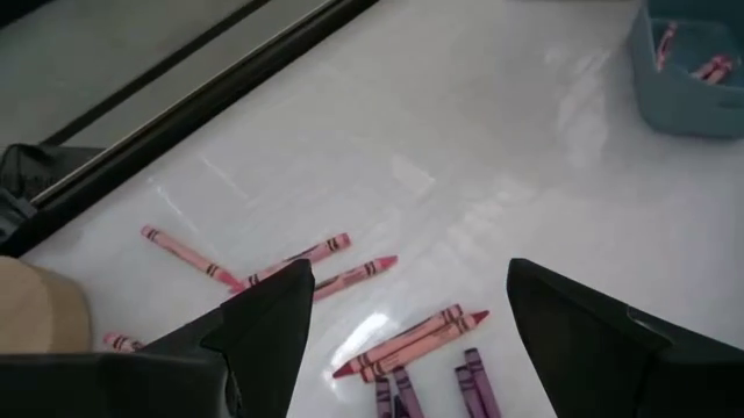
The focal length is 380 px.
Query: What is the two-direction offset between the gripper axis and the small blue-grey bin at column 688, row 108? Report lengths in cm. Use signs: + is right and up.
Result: [+23.6, +3.2]
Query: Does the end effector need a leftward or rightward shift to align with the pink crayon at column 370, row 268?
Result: left
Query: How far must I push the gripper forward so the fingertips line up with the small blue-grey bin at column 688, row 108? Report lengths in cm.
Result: 20.7
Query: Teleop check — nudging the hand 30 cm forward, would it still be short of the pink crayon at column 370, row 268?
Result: No
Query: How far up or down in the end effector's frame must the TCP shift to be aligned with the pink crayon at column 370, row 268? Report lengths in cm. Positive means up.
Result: -7.9
